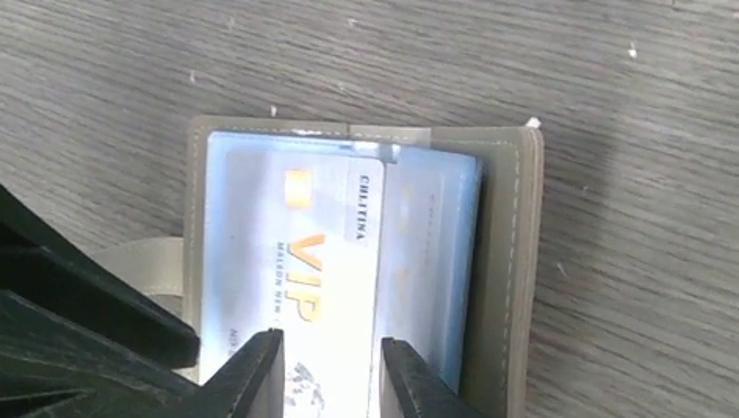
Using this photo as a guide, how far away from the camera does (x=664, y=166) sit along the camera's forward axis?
16.8 centimetres

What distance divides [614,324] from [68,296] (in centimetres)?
14.3

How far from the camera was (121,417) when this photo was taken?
0.17 meters

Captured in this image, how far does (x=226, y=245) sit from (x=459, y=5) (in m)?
0.10

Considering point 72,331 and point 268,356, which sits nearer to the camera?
point 268,356

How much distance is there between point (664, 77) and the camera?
6.59 inches

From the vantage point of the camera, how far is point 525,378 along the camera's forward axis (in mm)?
184

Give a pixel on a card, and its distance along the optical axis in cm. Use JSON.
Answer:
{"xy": [306, 290], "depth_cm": 19.9}

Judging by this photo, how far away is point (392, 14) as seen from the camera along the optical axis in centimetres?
19.7

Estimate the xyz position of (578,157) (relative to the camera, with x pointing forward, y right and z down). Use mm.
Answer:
(177, 53, -13)

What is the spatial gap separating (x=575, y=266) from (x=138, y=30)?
16.6 cm

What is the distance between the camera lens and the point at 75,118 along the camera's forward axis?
25.4 centimetres

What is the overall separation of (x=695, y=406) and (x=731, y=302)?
0.089 ft

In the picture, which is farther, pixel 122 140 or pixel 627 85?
pixel 122 140

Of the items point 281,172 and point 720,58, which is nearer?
point 720,58

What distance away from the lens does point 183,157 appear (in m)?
0.23

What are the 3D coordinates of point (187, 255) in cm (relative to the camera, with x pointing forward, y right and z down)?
(23.4, -6.4, 1.7)

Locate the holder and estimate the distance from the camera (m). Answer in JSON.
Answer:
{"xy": [519, 257], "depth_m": 0.183}

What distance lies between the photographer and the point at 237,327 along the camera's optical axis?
0.694 ft
